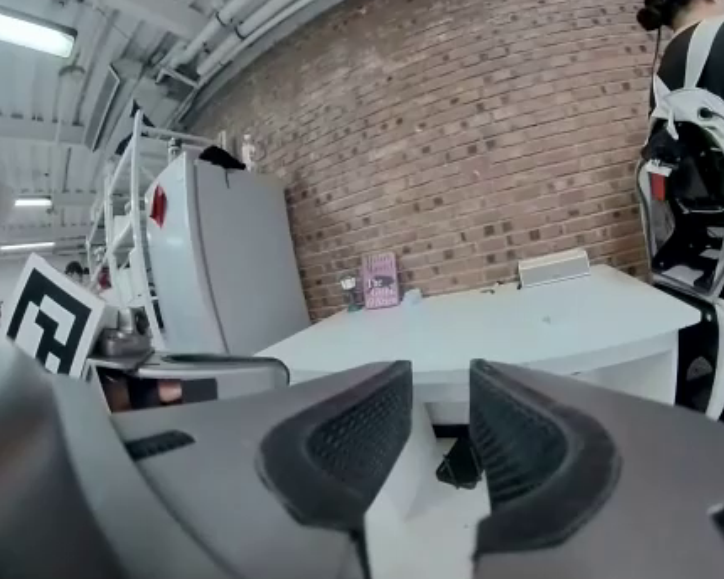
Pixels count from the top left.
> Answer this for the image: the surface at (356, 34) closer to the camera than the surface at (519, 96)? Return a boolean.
false
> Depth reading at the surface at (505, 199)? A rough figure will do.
844mm
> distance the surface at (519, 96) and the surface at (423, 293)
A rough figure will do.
961mm
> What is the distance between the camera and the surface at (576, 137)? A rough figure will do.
630mm
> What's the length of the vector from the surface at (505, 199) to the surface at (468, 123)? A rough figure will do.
366mm
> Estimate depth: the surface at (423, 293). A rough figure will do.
1123mm
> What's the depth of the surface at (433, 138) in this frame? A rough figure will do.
932mm
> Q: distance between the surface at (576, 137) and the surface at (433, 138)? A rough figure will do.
608mm
